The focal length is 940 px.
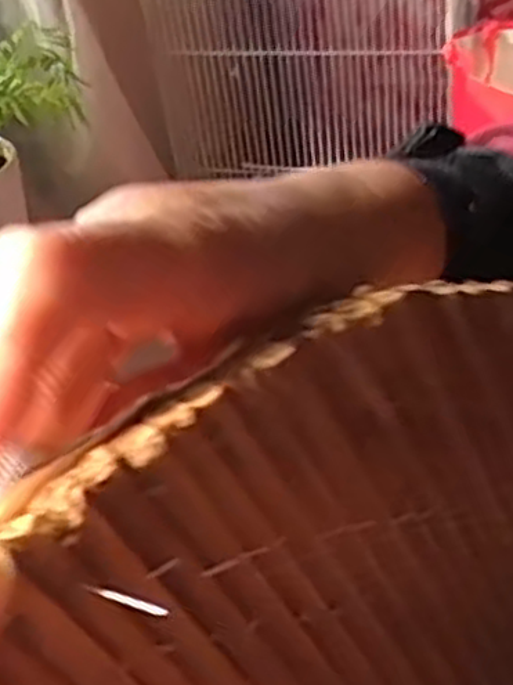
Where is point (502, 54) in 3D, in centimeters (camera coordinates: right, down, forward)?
(35.3, -41.3, 130.7)

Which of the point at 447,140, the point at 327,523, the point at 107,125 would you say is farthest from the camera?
the point at 107,125

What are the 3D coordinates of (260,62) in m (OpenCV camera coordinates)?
(0.006, -0.400, 1.319)

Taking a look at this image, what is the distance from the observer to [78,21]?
128.7 cm

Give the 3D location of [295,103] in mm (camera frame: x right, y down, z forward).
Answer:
(59, -365, 1408)

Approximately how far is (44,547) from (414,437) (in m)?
0.10

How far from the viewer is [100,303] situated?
184 mm

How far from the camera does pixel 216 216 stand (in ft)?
0.67

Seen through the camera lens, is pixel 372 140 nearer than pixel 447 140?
No

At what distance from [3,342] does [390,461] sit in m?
0.10

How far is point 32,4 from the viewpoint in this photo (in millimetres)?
1249

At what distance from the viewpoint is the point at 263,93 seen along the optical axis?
1.39 m

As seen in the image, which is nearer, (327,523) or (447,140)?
(327,523)

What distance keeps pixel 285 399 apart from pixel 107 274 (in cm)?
4.4

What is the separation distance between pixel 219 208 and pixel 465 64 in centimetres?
110.9

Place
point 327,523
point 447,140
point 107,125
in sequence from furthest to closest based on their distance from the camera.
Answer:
1. point 107,125
2. point 447,140
3. point 327,523

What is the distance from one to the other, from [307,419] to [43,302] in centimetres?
6.2

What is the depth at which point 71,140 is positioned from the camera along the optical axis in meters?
1.39

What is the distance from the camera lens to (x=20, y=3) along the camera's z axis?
4.157ft

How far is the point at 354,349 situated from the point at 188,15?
1213mm

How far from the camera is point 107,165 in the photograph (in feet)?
4.69

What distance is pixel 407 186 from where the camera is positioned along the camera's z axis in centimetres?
27.2
